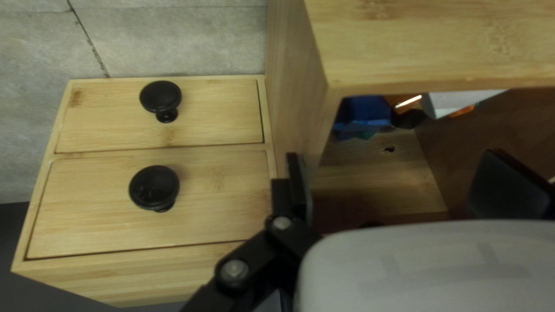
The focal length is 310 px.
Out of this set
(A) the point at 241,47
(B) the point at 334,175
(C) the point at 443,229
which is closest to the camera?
(C) the point at 443,229

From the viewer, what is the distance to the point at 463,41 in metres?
0.114

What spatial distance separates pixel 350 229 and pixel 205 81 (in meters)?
0.180

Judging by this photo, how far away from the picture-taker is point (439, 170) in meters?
0.281

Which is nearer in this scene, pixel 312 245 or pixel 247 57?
pixel 312 245

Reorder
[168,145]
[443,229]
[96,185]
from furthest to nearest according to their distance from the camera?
[168,145]
[96,185]
[443,229]

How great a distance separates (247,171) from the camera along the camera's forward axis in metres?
0.233

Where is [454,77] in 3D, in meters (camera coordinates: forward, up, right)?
(0.104, 0.027, 0.060)

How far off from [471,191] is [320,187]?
0.459ft

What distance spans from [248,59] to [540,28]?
20.2 centimetres

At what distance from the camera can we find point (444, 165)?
0.274 metres

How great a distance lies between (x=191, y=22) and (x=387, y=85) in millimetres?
184

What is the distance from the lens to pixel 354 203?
273 mm

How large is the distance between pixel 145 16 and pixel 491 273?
0.817 ft

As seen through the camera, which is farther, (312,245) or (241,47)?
(241,47)

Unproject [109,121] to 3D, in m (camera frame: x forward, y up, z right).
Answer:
(0.247, 0.029, -0.132)

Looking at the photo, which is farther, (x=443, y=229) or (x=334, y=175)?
(x=334, y=175)

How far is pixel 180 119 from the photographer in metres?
0.254

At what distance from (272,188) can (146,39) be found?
0.594ft

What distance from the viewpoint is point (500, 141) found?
0.703ft

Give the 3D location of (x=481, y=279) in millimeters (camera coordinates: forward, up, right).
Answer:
(68, -27, 45)

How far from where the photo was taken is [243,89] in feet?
0.909

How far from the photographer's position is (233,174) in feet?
0.756
